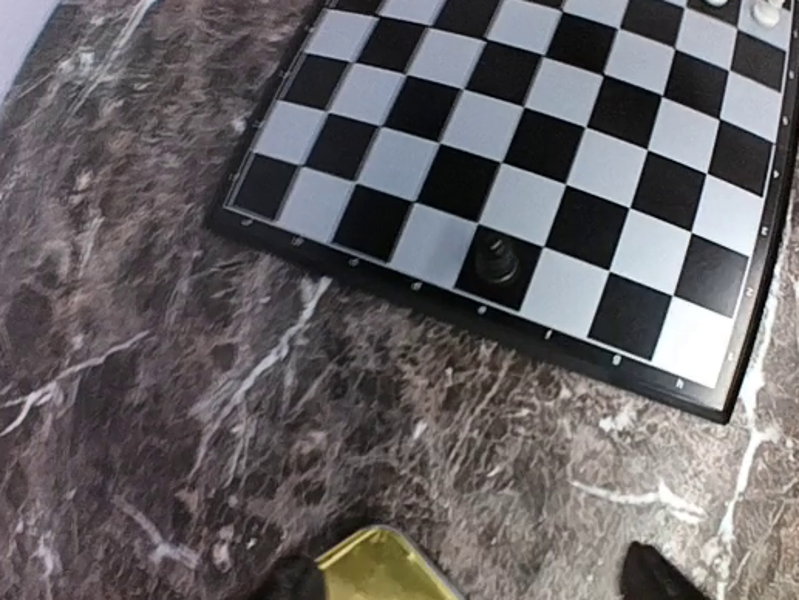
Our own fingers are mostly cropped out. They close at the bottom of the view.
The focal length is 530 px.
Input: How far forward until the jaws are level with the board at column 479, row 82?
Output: Around 20.9 centimetres to go.
